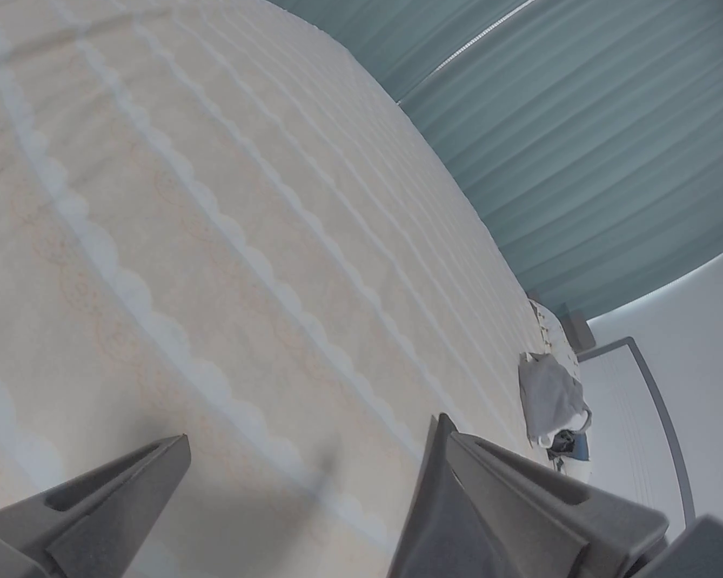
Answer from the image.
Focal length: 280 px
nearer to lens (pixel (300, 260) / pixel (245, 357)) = pixel (245, 357)
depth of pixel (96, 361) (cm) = 8.0
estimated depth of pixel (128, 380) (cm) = 8.7
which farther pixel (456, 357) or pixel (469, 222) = pixel (469, 222)
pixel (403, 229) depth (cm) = 37.8
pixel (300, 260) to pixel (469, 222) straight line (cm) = 81.3
